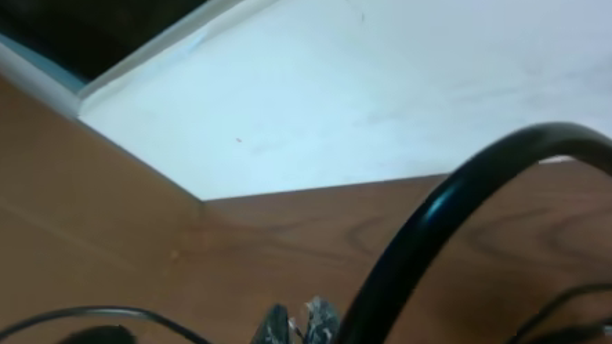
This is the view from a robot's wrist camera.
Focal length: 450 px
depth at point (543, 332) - 47.0 cm
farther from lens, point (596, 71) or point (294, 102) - point (294, 102)
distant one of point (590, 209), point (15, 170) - point (15, 170)
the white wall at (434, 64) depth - 49.7 cm
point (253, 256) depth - 85.7 cm
